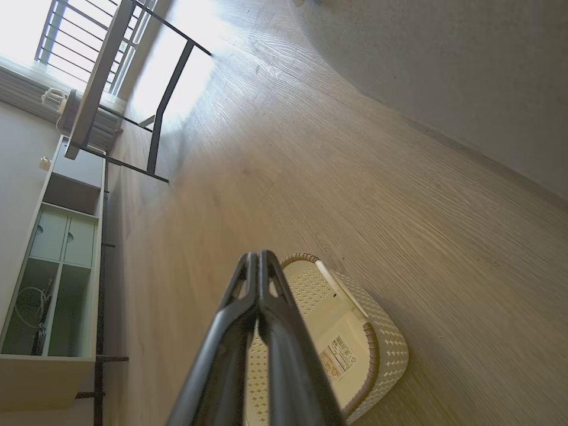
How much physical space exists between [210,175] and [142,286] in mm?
667

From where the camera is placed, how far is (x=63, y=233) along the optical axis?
4.871 feet

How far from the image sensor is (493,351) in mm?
385

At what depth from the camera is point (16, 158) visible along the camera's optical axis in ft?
7.12

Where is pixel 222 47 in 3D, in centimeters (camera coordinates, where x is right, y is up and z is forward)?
(-29.6, 80.6, 138.9)

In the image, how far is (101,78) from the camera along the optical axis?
1.08m

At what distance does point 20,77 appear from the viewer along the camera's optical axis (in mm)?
2547

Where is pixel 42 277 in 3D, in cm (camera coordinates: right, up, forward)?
(-117.9, -31.7, 131.4)

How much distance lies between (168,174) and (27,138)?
2.06 m

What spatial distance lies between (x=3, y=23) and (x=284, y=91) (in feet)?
11.33

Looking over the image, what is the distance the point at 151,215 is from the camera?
1.51m

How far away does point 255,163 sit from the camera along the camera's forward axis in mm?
909

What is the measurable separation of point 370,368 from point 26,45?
13.124 ft

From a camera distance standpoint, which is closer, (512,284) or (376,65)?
(376,65)

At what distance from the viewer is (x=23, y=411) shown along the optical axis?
3.683ft

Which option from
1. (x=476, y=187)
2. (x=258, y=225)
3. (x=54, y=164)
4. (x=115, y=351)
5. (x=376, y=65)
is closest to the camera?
(x=376, y=65)

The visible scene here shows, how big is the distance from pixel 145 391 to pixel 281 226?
878 mm

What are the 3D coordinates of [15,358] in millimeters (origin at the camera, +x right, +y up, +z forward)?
(-944, -516, 919)

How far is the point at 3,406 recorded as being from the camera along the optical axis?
1040mm

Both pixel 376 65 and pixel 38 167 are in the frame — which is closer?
pixel 376 65

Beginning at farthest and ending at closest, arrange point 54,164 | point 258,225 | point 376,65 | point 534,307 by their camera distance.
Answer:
1. point 54,164
2. point 258,225
3. point 534,307
4. point 376,65

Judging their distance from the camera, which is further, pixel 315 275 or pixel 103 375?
pixel 103 375

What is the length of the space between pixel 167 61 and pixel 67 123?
1.17 m
